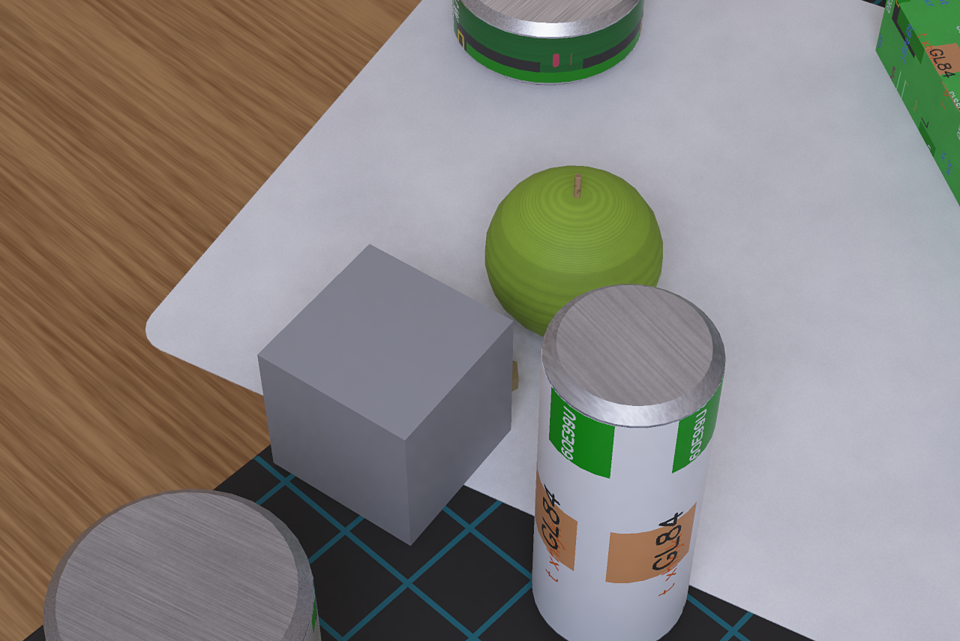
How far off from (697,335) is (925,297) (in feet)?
0.72

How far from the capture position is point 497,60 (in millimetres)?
773

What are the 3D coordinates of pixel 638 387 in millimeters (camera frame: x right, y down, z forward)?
(45, 19, 502)

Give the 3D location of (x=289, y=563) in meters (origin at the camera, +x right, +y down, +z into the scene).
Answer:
(-0.053, 0.067, 0.493)

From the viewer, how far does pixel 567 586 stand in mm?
573

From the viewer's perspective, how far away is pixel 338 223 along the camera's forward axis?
727 mm

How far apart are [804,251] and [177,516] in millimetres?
315

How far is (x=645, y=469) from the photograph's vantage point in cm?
51.4

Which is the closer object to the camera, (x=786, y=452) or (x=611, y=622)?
(x=611, y=622)

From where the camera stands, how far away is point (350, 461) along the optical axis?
0.61 metres

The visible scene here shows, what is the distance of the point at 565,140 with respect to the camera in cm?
75.8

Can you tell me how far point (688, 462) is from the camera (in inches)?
20.54

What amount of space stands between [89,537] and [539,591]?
0.537 feet

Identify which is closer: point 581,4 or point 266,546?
point 266,546

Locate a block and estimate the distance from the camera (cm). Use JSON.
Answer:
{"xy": [388, 392], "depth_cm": 59.2}

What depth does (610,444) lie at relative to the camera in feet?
1.66

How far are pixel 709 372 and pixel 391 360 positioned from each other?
134 mm
